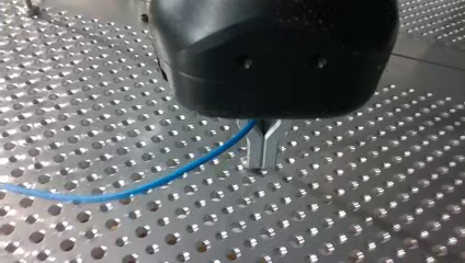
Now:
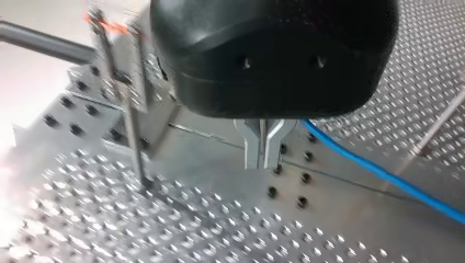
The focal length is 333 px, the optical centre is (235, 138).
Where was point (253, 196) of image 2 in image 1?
[131, 22]
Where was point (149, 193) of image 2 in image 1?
[38, 17]
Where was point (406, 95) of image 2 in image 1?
out of view
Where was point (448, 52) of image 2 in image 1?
out of view
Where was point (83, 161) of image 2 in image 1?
out of view
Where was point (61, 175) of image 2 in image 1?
out of view
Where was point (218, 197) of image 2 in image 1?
[99, 21]
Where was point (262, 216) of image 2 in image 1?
[135, 32]
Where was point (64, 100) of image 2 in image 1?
out of view
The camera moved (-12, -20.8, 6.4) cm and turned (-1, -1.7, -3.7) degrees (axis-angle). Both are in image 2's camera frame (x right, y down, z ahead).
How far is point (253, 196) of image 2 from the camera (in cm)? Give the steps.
In image 1: (131, 22)
Lens distortion: small
Corrected for the turn = (131, 22) rotated by (1, 1.7, 3.7) degrees = (149, 10)
Disparity in y = 10 - 196 = -186 px
Pixels from centre = 10 - 138 = -128 px
Depth = (focal length * move down - pixels from centre * move ahead) / disparity = (333 * (-20.8) - (-128) * 6.4) / (-186) = (-6926.4 - (-819.2)) / (-186) = -6107.2 / (-186) = 32.8 cm
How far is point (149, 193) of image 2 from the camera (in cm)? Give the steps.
In image 1: (38, 17)
Lens distortion: small
Corrected for the turn = (38, 17) rotated by (1, 1.7, 3.7) degrees = (58, 0)
Disparity in y = 0 - 193 = -193 px
Pixels from centre = 0 - 138 = -138 px
Depth = (focal length * move down - pixels from centre * move ahead) / disparity = (333 * (-20.8) - (-138) * 6.4) / (-193) = (-6926.4 - (-883.2)) / (-193) = -6043.2 / (-193) = 31.3 cm
